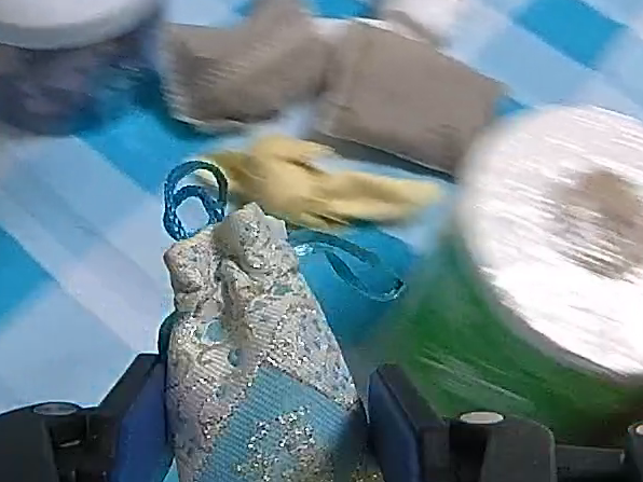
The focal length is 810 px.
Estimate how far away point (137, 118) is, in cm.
35.9
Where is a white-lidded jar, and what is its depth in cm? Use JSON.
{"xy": [62, 26], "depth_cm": 29.7}
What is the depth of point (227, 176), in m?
0.338
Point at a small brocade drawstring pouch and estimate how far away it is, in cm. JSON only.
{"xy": [261, 403], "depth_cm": 13.5}
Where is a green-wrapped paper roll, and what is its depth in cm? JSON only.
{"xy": [569, 285], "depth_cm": 21.9}
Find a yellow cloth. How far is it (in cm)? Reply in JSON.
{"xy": [331, 188], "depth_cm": 32.9}
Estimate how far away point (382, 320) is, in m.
0.313
